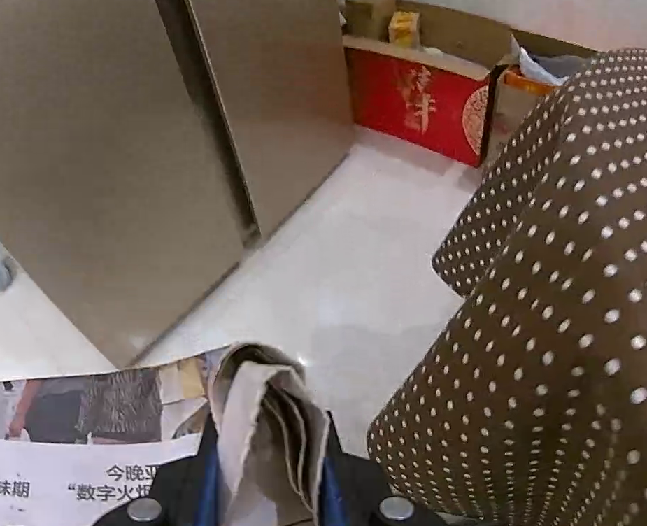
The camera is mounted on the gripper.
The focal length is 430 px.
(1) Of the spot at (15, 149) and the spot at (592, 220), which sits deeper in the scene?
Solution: the spot at (15, 149)
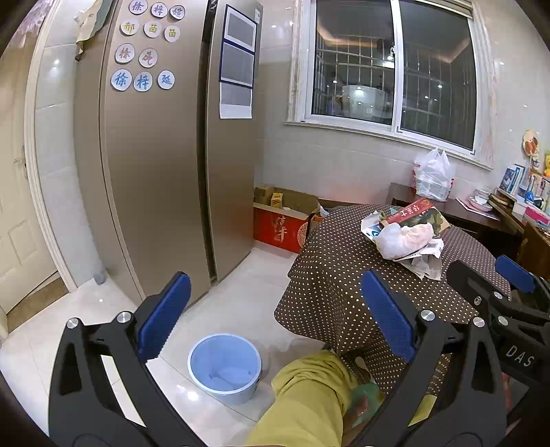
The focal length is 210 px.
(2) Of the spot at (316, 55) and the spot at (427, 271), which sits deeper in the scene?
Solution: the spot at (316, 55)
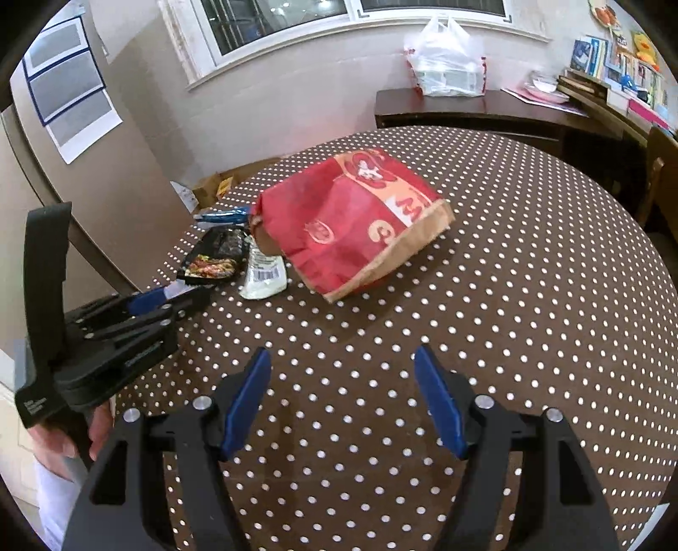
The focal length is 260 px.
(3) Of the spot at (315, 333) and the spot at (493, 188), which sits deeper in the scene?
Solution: the spot at (493, 188)
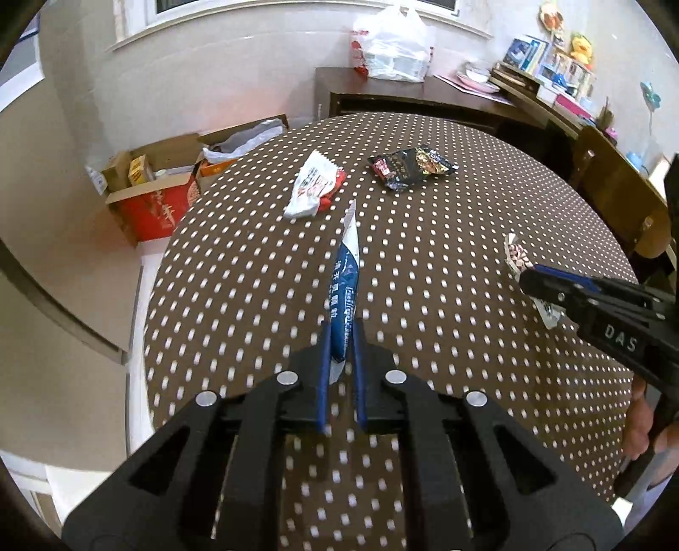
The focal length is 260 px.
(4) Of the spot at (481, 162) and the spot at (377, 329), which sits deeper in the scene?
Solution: the spot at (481, 162)
